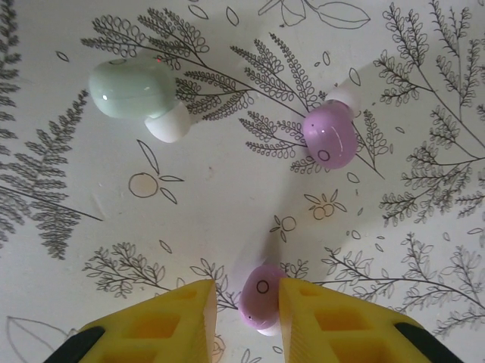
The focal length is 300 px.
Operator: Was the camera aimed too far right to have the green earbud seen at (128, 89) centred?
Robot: yes
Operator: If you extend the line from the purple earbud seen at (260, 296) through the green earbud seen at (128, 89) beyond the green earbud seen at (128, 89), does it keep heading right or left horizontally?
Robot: left
